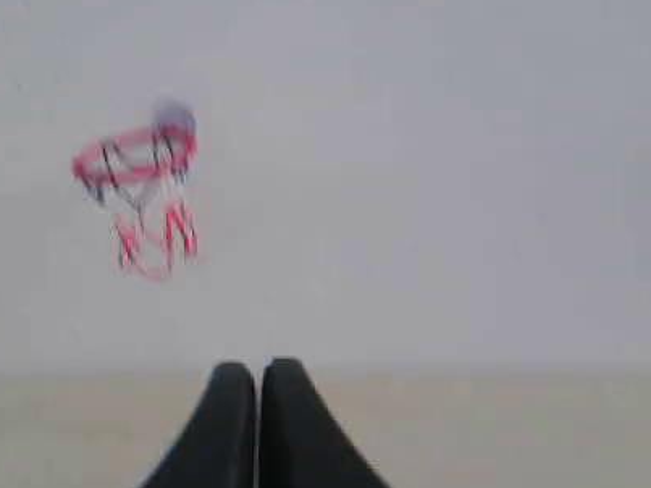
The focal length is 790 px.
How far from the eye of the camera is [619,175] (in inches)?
24.90

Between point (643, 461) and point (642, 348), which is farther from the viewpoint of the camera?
point (642, 348)

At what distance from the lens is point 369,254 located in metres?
0.695

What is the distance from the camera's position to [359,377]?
71.7 cm

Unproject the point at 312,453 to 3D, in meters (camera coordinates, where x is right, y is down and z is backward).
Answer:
(-0.002, 0.023, -0.090)

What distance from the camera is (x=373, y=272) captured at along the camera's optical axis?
0.700 m

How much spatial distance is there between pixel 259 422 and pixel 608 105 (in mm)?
576

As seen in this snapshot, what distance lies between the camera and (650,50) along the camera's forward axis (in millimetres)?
600

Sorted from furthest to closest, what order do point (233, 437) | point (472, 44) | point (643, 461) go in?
point (472, 44), point (643, 461), point (233, 437)

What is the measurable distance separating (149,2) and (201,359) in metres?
0.334

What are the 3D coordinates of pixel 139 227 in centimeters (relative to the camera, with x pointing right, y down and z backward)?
(-17.3, -1.6, -73.2)

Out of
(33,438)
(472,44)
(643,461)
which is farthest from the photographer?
(33,438)

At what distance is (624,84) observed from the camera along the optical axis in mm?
611

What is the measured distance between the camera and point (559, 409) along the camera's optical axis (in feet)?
2.038

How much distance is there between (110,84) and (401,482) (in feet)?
1.348

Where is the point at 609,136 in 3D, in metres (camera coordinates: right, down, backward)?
(0.215, -0.082, -0.625)

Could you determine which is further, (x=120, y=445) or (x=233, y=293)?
(x=233, y=293)

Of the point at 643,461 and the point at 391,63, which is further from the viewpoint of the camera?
the point at 391,63

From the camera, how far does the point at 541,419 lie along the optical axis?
2.008 ft

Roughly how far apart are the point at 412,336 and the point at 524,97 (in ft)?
0.740

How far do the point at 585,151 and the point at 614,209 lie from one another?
0.169 ft

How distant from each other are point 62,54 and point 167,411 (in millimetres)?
332

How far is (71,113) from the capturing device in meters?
0.709
